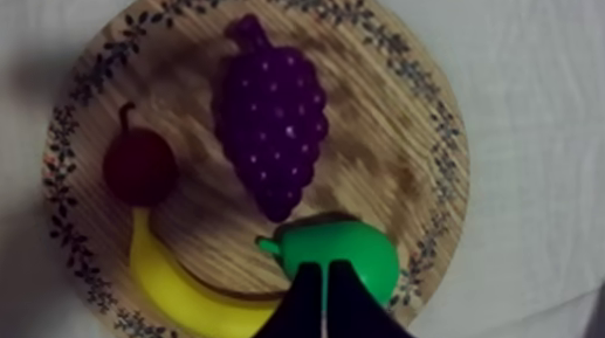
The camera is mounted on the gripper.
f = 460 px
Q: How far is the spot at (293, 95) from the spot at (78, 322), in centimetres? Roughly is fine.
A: 24 centimetres
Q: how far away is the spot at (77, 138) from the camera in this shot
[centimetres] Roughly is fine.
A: 30 centimetres
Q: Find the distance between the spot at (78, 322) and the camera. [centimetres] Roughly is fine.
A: 31 centimetres
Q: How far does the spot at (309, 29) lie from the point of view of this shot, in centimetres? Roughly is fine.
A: 32 centimetres
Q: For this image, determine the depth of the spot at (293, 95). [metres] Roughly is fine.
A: 0.28 metres
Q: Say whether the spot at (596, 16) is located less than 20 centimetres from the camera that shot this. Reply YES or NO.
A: NO
